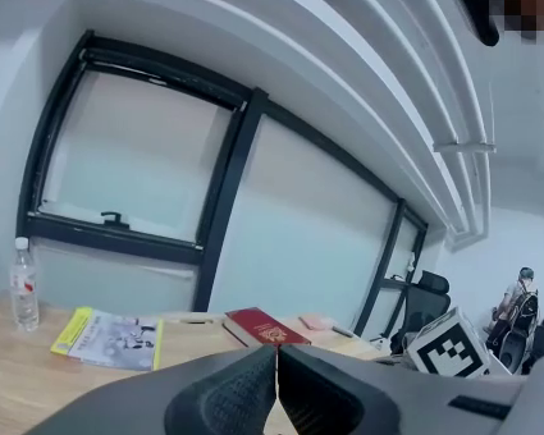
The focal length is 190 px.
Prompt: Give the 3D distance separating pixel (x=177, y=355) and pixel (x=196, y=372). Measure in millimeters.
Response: 497

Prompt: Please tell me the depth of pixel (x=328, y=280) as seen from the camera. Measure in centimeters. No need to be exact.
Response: 148

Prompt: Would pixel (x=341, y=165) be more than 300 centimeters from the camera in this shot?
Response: no

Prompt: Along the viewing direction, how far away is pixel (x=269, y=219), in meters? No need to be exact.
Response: 1.16

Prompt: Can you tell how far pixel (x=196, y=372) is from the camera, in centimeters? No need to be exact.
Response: 6

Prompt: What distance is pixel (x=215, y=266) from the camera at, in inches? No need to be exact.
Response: 37

